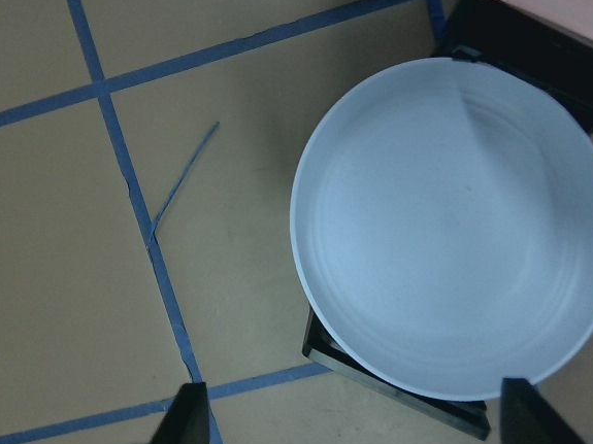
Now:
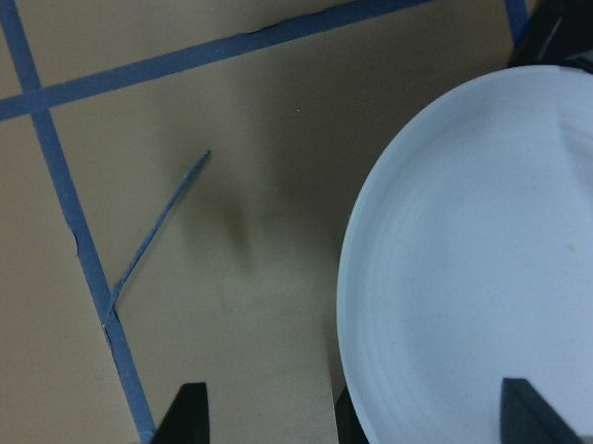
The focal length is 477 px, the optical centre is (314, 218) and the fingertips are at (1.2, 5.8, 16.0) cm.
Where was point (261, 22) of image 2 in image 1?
[253, 30]
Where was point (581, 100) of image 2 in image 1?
[474, 81]
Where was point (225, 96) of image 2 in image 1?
[228, 83]
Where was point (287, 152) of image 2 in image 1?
[272, 123]
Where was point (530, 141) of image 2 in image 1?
[439, 111]
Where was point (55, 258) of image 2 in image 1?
[114, 198]
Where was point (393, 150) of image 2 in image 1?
[333, 114]
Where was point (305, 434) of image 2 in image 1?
[289, 329]
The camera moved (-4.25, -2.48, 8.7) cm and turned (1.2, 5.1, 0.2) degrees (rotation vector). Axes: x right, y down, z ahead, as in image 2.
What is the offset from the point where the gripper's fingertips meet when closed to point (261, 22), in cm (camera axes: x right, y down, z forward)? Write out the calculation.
In image 1: (253, 30)
Lens distortion: small
Without the rotation = (253, 30) rotated by (-1.2, -5.1, -0.2) degrees = (209, 39)
Parallax in x = 209 - 261 = -52 px
Pixels from centre = 209 - 314 = -105 px
Depth = (focal length * move right - pixels from centre * move ahead) / parallax = (477 * (-4.25) - (-105) * 8.7) / (-52) = (-2027.25 - (-913.5)) / (-52) = -1113.75 / (-52) = 21.4 cm
Right of the camera = (x - centre x) * depth / focal length = (261 - 314) * 21.4 / 477 = -2.4 cm
Down from the camera = (y - centre y) * depth / focal length = (22 - 218) * 21.4 / 477 = -8.8 cm
From the fingertips = (right, down, depth) - fingertips = (-2.4, -8.8, 21.4) - (1.2, 5.8, 16.0) = (-3.6, -14.6, 5.4) cm
Between the fingers? no
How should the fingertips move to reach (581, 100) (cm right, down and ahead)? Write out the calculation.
In image 1: (474, 81)
Lens distortion: small
Without the rotation = (474, 81) rotated by (-1.2, -5.1, -0.2) degrees = (427, 95)
Parallax in x = 427 - 581 = -154 px
Pixels from centre = 427 - 314 = 113 px
Depth = (focal length * move right - pixels from centre * move ahead) / parallax = (477 * (-4.25) - 113 * 8.7) / (-154) = (-2027.25 - 983.1) / (-154) = -3010.35 / (-154) = 19.5 cm
Right of the camera = (x - centre x) * depth / focal length = (581 - 314) * 19.5 / 477 = 10.9 cm
Down from the camera = (y - centre y) * depth / focal length = (100 - 218) * 19.5 / 477 = -4.8 cm
From the fingertips = (right, down, depth) - fingertips = (10.9, -4.8, 19.5) - (1.2, 5.8, 16.0) = (9.7, -10.6, 3.5) cm
Between the fingers? no
